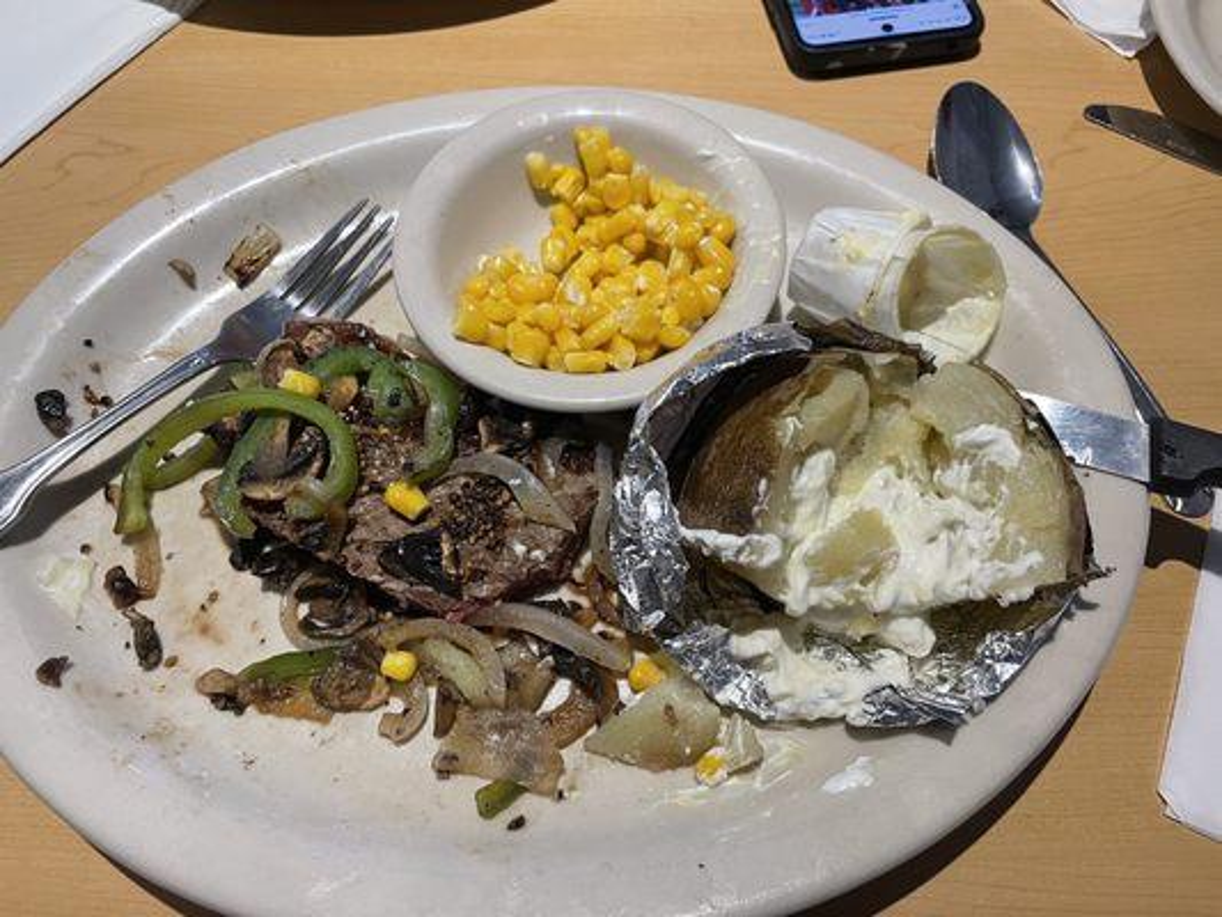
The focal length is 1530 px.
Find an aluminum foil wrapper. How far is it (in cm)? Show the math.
Location: (721, 594)
Endpoints: (624, 461), (977, 709)
Apparent size = sqrt((977 - 624)^2 + (709 - 461)^2) = 431 px
Real size: about 12.2 cm
Distance from the camera = focal length * real size / apparent size = 1530 * 12.2 / 431 = 43.3 cm
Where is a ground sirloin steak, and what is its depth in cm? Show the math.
Location: (455, 514)
Endpoints: (280, 367), (569, 569)
Apparent size = sqrt((569 - 280)^2 + (569 - 367)^2) = 353 px
Real size: about 10.6 cm
Distance from the camera = focal length * real size / apparent size = 1530 * 10.6 / 353 = 45.9 cm
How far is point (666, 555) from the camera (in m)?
0.43
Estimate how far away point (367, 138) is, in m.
0.54
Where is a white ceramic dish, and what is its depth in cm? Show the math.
Location: (514, 214)
Endpoints: (395, 264), (771, 196)
Apparent size = sqrt((771 - 395)^2 + (264 - 196)^2) = 382 px
Real size: about 12.4 cm
Distance from the camera = focal length * real size / apparent size = 1530 * 12.4 / 382 = 49.7 cm
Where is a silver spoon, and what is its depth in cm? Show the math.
Location: (1016, 207)
Endpoints: (948, 92), (1204, 514)
Apparent size = sqrt((1204 - 948)^2 + (514 - 92)^2) = 494 px
Real size: about 17.8 cm
Distance from the camera = focal length * real size / apparent size = 1530 * 17.8 / 494 = 55.1 cm
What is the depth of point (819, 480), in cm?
42.1
